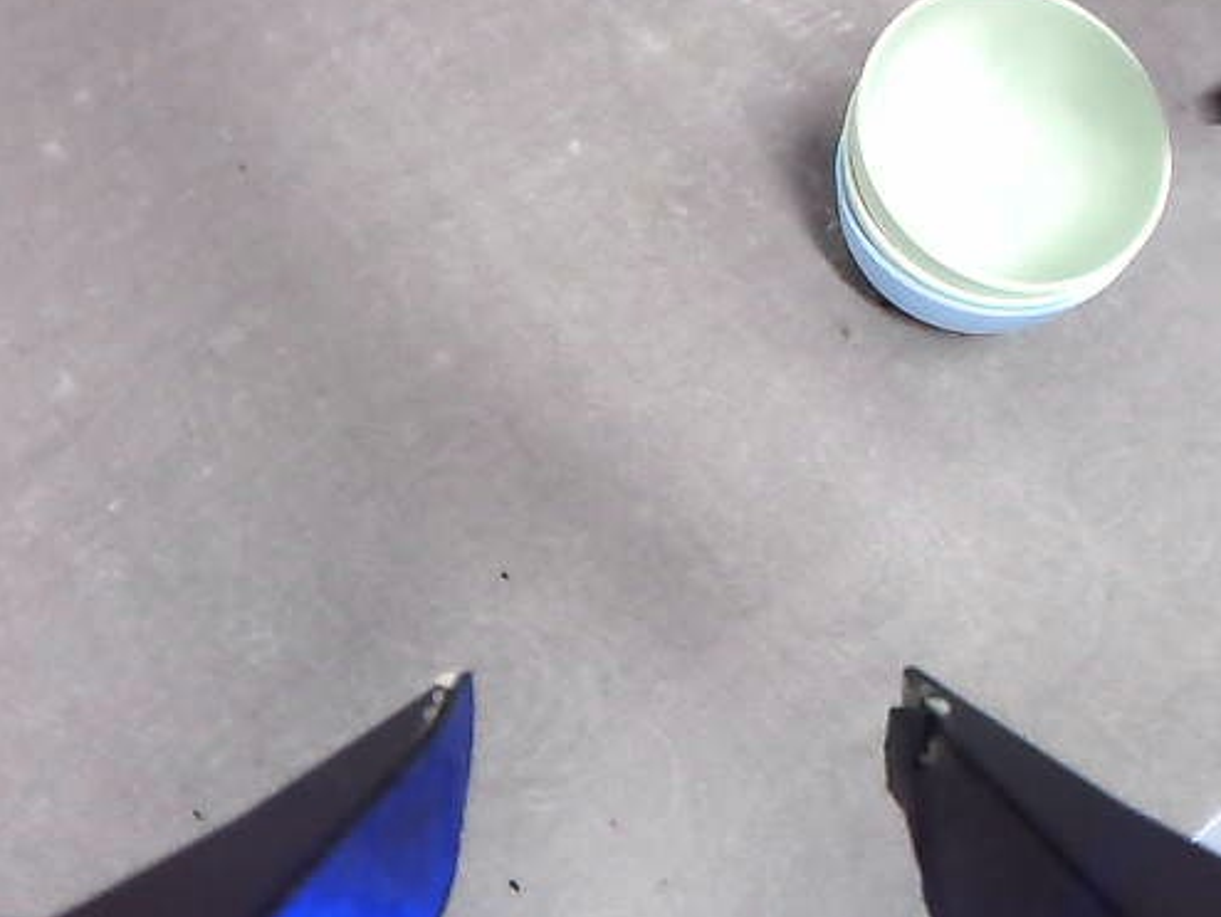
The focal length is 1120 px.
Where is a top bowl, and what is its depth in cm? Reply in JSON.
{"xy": [1009, 129], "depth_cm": 53.7}
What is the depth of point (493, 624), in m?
0.465
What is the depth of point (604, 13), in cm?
58.8
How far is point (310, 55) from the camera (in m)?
0.567
